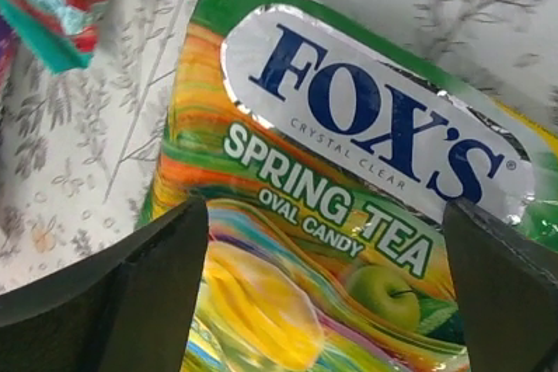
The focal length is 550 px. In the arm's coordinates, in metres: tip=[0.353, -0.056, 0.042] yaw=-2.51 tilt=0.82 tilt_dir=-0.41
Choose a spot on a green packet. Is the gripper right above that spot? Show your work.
Green packet: at (328, 145)
Going straight down, the gripper lands at: (338, 206)
Offset right in the picture ≈ -0.003 m
Offset up in the picture ≈ 0.018 m
Picture right, in the arm's axes = (cos(yaw), sin(yaw)) = (cos(-2.51), sin(-2.51)) = (-0.807, -0.590)
Picture up, in the arm's axes = (-sin(yaw), cos(yaw)) = (0.590, -0.807)
Move = offset right × picture right + offset up × picture up = -0.003 × (-0.807, -0.590) + 0.018 × (0.590, -0.807) = (0.013, -0.013) m
New position = tip + move = (0.353, -0.056) + (0.013, -0.013) = (0.366, -0.069) m
Distance to move = √(0.013² + (-0.013)²) = 0.018 m
Lined up (within 0.02 m)? 0.018 < 0.02, so yes
